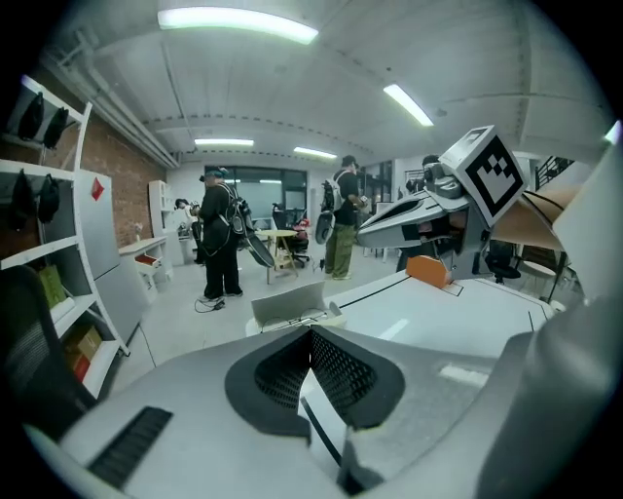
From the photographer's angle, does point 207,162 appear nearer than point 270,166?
Yes

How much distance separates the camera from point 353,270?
260.5cm

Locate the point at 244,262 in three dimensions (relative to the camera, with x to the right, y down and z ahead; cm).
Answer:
(-136.6, 23.8, 289.3)

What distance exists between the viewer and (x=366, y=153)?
369.4cm

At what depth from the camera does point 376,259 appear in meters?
3.163

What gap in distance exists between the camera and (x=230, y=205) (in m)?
1.349

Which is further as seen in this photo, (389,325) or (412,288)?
(412,288)

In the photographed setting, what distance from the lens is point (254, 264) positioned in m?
2.801

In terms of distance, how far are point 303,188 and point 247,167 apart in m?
2.053

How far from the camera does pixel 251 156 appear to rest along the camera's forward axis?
154.57 inches

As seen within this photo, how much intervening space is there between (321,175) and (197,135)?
407.7 cm

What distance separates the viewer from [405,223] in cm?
12.0

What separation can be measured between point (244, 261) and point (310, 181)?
12.082ft

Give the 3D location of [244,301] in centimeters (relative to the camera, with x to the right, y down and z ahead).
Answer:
(-79.2, 60.8, 163.1)

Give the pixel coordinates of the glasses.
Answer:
[291, 319]

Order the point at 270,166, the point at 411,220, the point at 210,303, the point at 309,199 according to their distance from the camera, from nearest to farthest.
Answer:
the point at 411,220
the point at 210,303
the point at 270,166
the point at 309,199

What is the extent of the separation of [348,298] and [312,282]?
1.829m

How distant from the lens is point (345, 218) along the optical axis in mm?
1915
